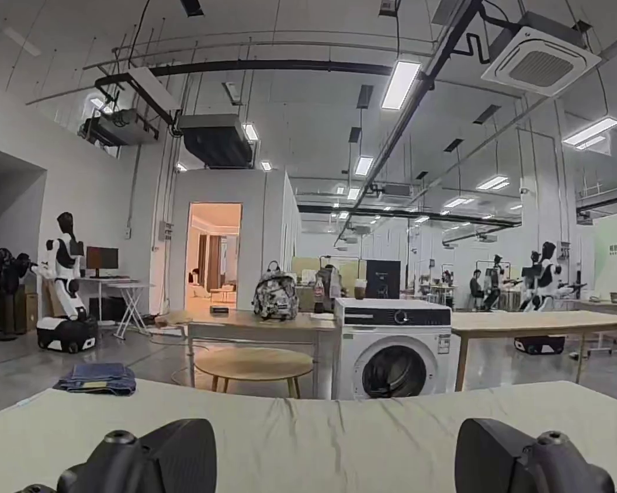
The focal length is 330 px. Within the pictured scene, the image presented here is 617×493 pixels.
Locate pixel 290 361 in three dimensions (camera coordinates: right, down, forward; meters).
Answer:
(-0.119, 0.728, 2.021)

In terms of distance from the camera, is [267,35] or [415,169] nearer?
[267,35]

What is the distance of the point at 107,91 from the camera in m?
4.710

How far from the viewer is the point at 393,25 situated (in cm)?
492.1

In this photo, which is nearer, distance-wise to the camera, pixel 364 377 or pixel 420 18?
pixel 364 377

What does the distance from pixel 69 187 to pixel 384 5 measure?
19.178ft

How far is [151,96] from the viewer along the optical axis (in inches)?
165.05

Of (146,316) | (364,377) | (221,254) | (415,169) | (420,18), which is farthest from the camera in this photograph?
(415,169)

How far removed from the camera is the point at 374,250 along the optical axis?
28.127 ft

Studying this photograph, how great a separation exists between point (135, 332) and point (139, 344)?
0.727 m

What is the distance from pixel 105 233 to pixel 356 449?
244.09 inches

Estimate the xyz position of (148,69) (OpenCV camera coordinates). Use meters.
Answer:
(-2.034, -2.244, 3.551)

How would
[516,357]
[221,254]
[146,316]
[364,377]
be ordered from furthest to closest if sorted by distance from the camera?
1. [221,254]
2. [146,316]
3. [516,357]
4. [364,377]

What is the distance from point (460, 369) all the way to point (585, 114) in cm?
838.4

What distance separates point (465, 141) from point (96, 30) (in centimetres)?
965.2

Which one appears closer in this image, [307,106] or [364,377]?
[364,377]

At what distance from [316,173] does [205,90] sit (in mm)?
3731

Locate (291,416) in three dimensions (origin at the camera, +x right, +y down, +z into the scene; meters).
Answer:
(-0.057, 0.504, 0.907)

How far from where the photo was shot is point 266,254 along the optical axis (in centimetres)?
664.5

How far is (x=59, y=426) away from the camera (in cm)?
61.1

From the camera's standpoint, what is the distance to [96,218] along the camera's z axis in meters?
5.215

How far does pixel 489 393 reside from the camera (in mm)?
1030

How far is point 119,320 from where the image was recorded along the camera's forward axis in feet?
16.301
